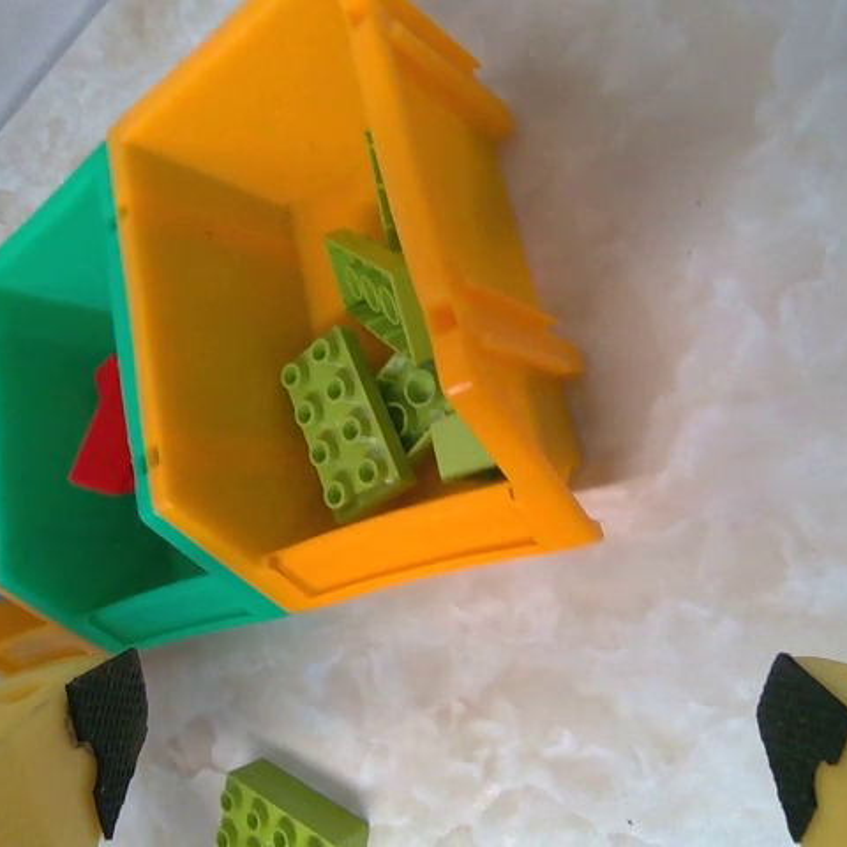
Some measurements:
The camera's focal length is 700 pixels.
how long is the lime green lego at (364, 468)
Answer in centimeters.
About 6.2 centimeters, I think.
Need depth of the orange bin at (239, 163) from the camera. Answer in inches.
10.3 inches, roughly.
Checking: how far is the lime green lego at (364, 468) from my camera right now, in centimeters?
I'd say 23.1 centimeters.
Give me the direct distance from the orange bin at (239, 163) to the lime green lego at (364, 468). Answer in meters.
Around 0.129 meters, point to point.
